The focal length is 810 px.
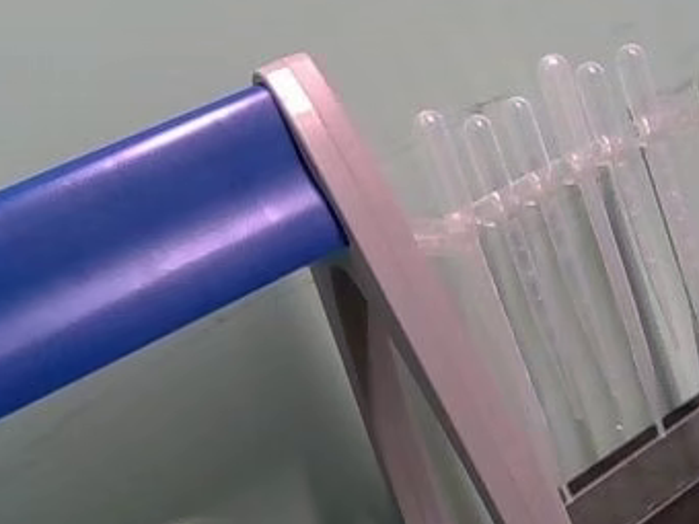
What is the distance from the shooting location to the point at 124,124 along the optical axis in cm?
36.3

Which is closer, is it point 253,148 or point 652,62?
point 253,148

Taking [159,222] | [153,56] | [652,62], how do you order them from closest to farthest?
[159,222], [153,56], [652,62]

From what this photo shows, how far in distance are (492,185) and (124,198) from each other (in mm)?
210

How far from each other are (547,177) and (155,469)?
0.250m

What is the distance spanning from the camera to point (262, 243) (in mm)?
288

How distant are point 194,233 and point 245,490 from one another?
7.28 inches

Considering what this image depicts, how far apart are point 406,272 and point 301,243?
40 mm

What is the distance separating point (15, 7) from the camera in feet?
1.114

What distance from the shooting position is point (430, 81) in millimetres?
406

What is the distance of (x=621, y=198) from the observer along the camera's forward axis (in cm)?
44.8

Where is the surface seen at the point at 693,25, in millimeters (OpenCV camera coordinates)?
(190, -131, 447)

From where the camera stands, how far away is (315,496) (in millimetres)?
427

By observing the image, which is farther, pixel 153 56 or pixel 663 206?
pixel 663 206

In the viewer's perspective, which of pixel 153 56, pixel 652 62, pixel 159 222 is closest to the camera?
pixel 159 222

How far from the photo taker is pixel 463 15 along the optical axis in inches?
15.89

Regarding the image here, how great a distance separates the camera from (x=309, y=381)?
16.29 inches

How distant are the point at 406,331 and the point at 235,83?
0.493 ft

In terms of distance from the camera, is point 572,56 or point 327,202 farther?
point 572,56

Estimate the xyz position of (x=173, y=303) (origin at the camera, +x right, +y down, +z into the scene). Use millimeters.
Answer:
(-59, 14, 274)

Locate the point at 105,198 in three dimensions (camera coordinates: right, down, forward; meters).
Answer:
(-0.080, -0.021, 0.270)

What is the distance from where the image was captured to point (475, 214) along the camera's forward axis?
415mm

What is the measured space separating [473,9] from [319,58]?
3.29 inches
